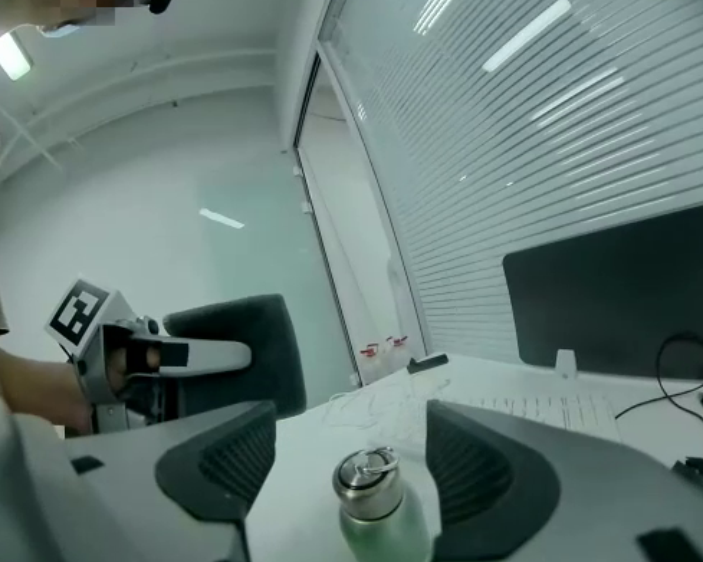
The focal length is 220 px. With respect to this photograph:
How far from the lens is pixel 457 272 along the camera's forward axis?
58.3 cm

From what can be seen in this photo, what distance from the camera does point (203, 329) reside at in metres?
0.156

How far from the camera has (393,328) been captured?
216.1 cm

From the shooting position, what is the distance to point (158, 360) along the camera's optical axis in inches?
4.98

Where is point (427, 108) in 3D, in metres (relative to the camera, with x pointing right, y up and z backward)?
(0.215, 0.489, -0.515)

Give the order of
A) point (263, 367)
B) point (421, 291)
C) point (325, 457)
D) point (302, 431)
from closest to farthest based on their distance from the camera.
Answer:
point (263, 367) → point (325, 457) → point (302, 431) → point (421, 291)

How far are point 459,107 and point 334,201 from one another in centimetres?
181.4

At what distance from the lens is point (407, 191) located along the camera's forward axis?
68.9 cm

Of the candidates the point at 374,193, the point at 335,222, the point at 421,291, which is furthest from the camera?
the point at 335,222

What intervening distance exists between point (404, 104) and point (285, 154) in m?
1.488

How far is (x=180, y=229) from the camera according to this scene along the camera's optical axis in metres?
1.453

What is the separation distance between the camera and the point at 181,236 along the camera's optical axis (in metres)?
1.451

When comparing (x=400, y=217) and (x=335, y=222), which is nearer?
(x=400, y=217)

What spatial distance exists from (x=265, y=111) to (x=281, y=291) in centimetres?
181.0

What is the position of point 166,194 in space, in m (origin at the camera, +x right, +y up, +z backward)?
(-1.555, 0.761, -1.445)

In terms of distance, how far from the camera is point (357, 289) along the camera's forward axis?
2.067m

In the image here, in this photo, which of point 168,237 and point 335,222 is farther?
point 335,222

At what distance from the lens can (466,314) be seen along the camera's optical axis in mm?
577

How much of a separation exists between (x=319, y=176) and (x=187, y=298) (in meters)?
1.694

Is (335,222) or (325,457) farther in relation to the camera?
(335,222)

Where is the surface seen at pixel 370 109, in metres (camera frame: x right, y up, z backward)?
(0.076, 0.665, -0.733)

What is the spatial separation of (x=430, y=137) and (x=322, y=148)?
81.43 inches

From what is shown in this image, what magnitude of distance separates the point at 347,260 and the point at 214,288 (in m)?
1.184
